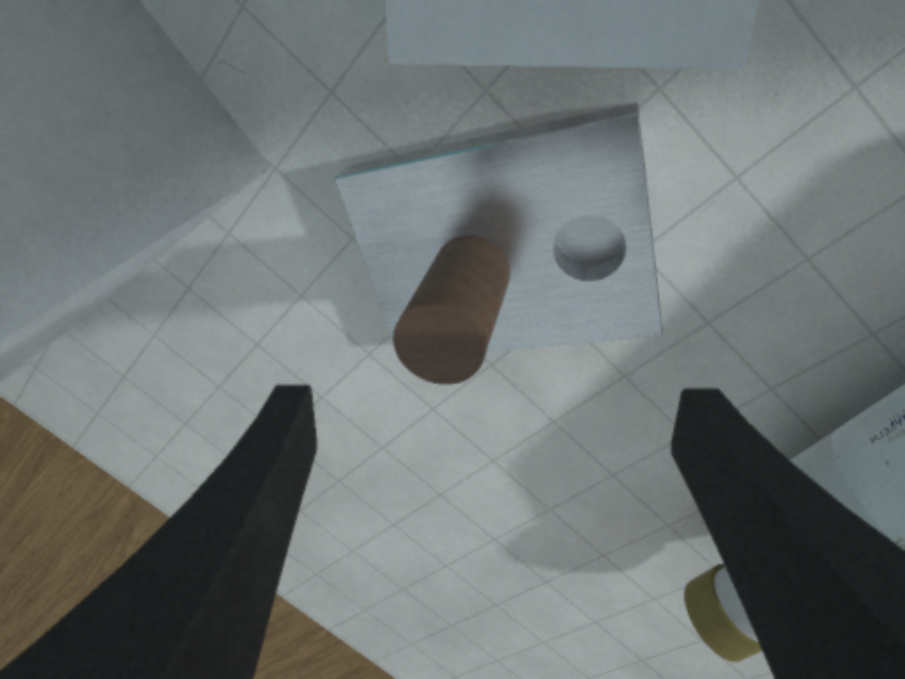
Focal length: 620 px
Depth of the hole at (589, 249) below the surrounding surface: 1 cm
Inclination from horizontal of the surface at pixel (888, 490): 61°
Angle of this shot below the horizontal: 55°
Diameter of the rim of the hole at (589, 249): 2 cm
